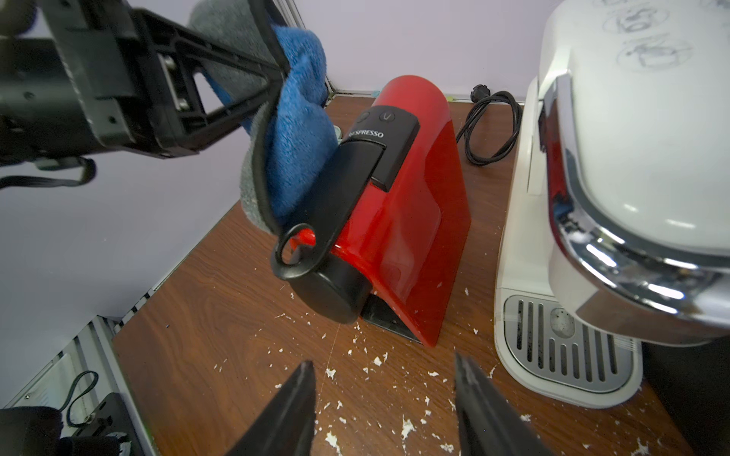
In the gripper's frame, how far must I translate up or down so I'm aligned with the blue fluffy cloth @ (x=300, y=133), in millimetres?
65 millimetres up.
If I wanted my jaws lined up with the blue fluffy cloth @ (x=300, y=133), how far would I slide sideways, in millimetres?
52 millimetres to the left.
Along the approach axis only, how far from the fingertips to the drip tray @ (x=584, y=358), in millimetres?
Roughly 94 millimetres.
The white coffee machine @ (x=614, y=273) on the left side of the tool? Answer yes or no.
No.
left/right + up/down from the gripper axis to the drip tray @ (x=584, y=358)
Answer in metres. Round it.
0.18 metres to the right, then 0.11 metres down.
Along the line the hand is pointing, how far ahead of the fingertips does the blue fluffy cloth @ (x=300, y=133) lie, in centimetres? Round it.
Roughly 12 centimetres.
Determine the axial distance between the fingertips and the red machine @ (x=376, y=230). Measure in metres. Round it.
Roughly 0.09 metres.
